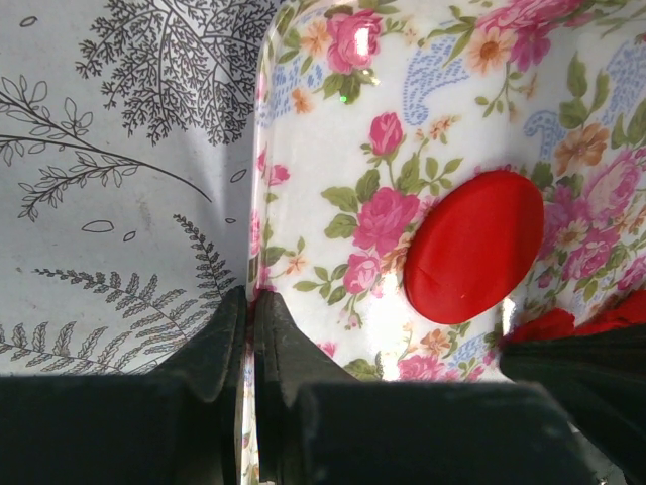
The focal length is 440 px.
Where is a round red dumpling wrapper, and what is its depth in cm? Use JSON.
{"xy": [478, 236], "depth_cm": 16.3}
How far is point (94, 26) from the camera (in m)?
0.103
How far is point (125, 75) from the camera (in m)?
0.110
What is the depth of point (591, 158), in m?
0.168
